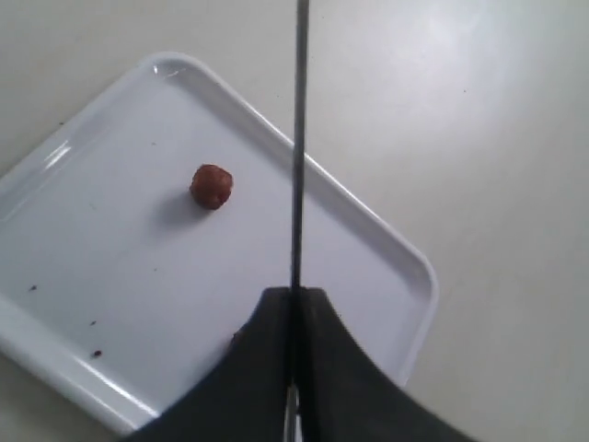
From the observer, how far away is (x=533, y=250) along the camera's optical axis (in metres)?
0.403

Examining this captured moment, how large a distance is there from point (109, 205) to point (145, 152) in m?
0.040

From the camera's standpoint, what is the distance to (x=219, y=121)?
30.7cm

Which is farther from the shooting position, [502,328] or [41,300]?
[502,328]

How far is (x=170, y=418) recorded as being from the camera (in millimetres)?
63

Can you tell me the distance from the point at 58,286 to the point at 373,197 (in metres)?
0.218

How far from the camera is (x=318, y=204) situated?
12.61 inches

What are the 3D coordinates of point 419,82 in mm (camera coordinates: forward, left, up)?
(404, -113, 105)

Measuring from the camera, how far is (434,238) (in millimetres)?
360

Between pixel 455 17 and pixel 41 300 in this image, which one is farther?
pixel 455 17

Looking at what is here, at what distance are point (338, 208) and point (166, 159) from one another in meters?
0.124

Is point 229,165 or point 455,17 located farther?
point 455,17

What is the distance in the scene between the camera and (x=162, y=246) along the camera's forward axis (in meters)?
0.266

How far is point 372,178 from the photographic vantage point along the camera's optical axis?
1.151 ft

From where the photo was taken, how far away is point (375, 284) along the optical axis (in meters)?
0.322

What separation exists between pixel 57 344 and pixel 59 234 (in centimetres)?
5.7

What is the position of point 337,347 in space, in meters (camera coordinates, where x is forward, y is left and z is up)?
(0.086, -0.009, -0.028)

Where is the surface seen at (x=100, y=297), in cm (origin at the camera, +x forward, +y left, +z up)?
(24.5, 10.3, -5.2)

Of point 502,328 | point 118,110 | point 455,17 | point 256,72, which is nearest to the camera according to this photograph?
point 118,110

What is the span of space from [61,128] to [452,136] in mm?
308

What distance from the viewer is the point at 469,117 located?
0.419 metres

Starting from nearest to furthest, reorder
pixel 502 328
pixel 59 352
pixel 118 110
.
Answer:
pixel 59 352
pixel 118 110
pixel 502 328

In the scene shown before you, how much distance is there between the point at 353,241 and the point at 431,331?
8.8cm
